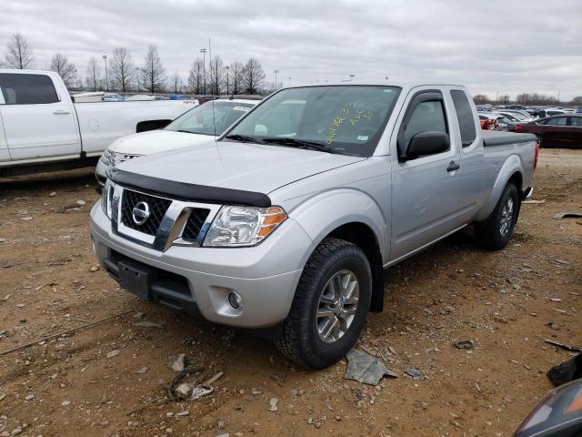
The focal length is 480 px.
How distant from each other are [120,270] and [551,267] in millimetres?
4334

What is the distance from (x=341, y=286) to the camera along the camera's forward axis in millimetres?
2982

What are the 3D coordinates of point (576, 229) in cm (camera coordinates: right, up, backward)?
(390, -16, -653)

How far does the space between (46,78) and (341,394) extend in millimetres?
7583

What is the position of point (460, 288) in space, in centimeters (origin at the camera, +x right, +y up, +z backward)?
(158, -65, -445)

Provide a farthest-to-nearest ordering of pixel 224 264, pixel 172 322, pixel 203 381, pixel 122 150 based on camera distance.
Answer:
pixel 122 150 → pixel 172 322 → pixel 203 381 → pixel 224 264

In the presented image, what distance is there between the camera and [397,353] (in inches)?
128

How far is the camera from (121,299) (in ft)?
13.1

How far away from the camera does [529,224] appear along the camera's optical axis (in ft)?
22.4

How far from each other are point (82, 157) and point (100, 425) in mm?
6698

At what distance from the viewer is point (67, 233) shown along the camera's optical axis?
19.0 ft

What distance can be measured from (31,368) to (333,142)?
249cm

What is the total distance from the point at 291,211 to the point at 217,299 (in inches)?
24.2

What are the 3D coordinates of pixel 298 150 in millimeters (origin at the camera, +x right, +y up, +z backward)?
(55, 484, -3410)

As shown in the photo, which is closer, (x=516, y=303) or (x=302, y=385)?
(x=302, y=385)

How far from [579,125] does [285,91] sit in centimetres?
1861

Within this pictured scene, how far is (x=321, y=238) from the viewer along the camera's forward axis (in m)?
2.70

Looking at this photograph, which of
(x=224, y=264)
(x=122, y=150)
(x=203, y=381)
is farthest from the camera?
(x=122, y=150)

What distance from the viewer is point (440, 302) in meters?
4.12

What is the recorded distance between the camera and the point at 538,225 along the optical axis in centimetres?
677

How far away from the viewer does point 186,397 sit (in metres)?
2.74

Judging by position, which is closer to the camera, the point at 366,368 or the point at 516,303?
the point at 366,368

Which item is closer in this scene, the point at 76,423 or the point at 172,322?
the point at 76,423
